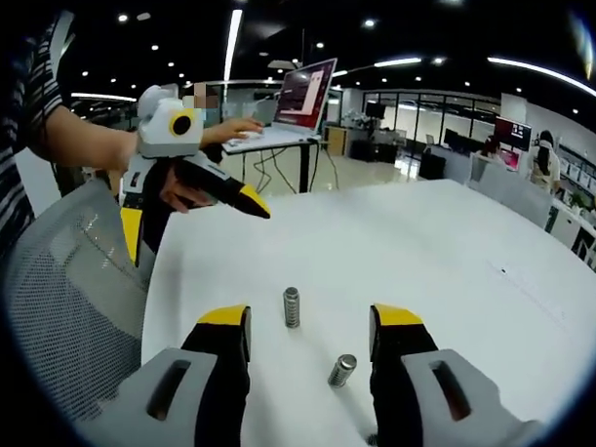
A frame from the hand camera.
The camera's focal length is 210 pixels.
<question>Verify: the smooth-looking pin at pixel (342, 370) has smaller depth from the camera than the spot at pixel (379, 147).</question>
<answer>Yes.</answer>
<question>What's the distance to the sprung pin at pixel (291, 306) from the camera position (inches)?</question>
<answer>7.6 inches.</answer>
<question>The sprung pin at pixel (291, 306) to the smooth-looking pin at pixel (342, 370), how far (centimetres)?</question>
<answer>8.3 centimetres.</answer>
